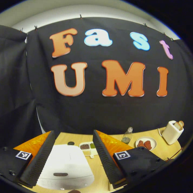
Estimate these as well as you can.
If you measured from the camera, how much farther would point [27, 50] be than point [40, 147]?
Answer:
56.8 cm
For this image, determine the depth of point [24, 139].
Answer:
54.8 cm
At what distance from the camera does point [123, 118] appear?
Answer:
73.1 cm
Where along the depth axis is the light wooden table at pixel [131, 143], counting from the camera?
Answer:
54.1 cm
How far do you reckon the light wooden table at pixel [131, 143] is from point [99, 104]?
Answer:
46.4 cm
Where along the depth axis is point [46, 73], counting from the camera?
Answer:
74.8 cm
